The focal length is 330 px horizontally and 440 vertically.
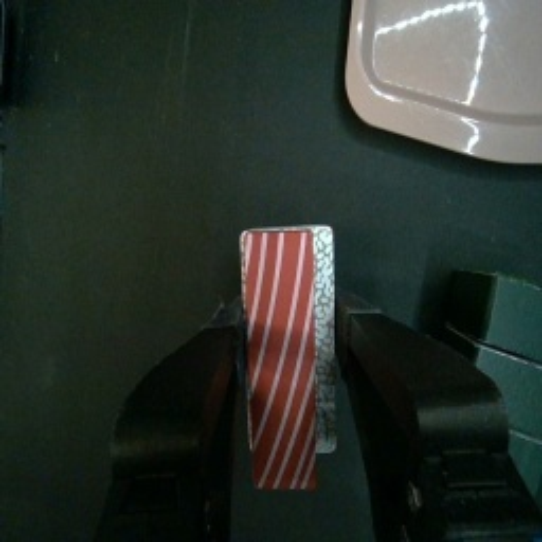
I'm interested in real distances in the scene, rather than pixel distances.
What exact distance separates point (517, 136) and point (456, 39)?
0.045 meters

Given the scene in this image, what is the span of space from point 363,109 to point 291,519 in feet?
0.545

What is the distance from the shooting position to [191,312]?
0.182 meters

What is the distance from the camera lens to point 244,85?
6.97 inches

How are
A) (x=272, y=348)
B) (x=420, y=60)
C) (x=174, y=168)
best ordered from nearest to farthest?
(x=272, y=348), (x=420, y=60), (x=174, y=168)

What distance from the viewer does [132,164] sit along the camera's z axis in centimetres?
18.4

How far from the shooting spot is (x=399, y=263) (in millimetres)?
169

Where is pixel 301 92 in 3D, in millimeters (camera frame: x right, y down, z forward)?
(15, -70, 174)

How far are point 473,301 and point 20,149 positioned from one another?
0.800 ft

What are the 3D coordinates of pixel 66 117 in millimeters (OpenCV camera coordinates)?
(-116, -64, 186)

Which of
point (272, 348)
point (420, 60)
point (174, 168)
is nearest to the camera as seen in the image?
point (272, 348)

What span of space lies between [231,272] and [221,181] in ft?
0.122

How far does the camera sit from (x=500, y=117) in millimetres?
157

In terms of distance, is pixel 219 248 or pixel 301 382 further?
pixel 219 248

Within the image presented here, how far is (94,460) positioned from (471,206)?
231 mm

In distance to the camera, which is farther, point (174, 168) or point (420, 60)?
point (174, 168)

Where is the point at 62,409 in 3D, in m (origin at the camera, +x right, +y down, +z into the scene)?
(-0.122, 0.061, 0.192)

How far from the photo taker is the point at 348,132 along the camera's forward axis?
0.562 ft

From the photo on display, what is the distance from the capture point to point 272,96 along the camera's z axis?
0.576 feet

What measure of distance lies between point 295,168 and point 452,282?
90 millimetres

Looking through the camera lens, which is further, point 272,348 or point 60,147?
point 60,147

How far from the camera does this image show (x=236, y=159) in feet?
0.584

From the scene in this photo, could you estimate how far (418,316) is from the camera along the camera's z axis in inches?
6.65
